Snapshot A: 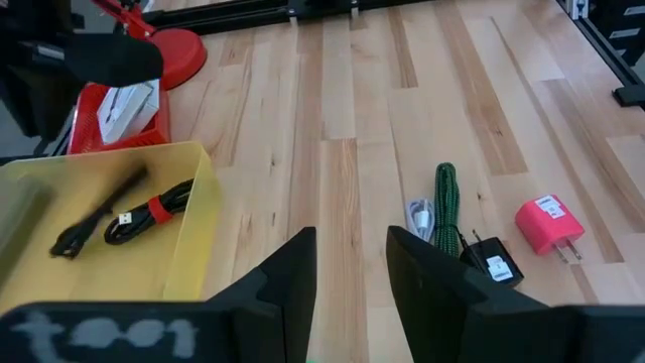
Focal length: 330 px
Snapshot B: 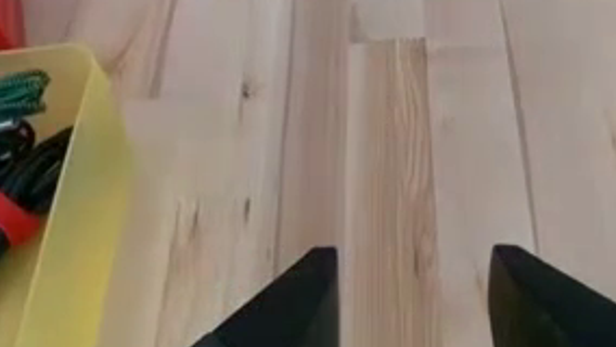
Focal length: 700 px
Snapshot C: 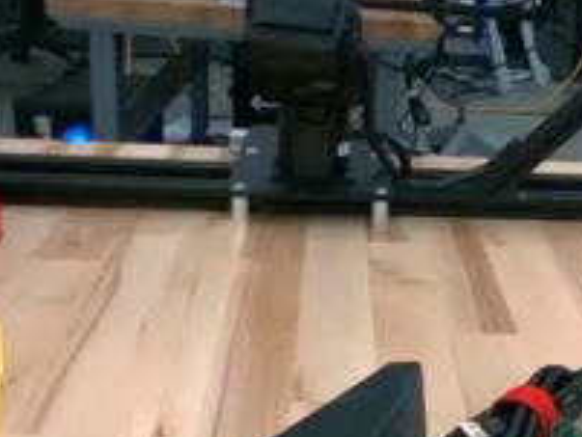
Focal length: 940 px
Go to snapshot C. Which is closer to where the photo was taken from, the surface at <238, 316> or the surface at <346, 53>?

the surface at <238, 316>

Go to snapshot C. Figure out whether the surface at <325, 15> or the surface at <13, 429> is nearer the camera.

the surface at <13, 429>

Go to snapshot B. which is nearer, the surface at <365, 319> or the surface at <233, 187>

the surface at <365, 319>

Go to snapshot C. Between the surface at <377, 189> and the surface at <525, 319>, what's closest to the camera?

the surface at <525, 319>

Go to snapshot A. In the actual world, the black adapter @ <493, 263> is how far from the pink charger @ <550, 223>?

6.2 centimeters

